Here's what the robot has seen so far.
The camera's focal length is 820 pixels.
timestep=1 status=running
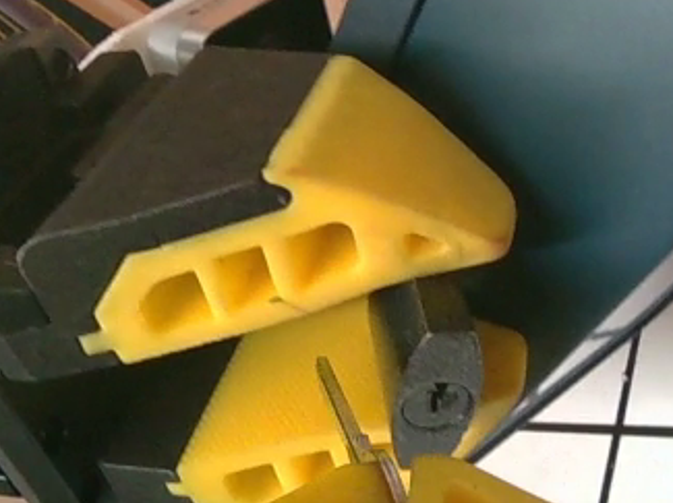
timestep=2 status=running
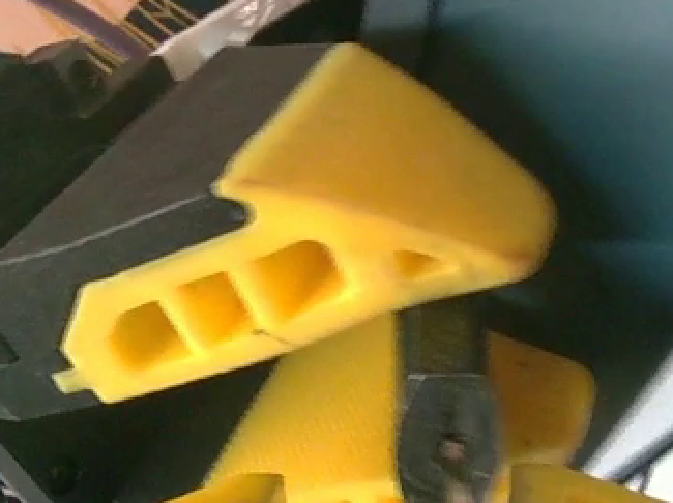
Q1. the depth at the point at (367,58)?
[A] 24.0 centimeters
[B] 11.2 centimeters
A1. [B] 11.2 centimeters

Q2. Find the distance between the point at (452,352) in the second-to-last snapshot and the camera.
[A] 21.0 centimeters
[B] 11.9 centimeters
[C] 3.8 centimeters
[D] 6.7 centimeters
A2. [B] 11.9 centimeters

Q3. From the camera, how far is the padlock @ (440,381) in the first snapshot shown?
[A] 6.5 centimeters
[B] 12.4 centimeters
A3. [B] 12.4 centimeters

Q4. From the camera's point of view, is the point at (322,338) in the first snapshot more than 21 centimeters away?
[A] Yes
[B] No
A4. [B] No

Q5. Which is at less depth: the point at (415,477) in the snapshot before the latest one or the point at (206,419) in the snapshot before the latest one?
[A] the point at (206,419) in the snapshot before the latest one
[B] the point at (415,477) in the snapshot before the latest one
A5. [B] the point at (415,477) in the snapshot before the latest one

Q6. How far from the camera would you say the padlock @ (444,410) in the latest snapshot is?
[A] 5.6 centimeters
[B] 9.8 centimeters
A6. [B] 9.8 centimeters

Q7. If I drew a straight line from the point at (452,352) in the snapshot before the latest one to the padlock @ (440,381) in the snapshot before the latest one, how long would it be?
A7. 0.7 centimeters

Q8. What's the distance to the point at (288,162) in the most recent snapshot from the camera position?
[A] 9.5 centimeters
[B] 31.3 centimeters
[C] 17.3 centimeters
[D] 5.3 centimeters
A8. [A] 9.5 centimeters

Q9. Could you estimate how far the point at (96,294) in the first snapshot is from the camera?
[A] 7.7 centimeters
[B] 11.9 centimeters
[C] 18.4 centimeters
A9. [B] 11.9 centimeters

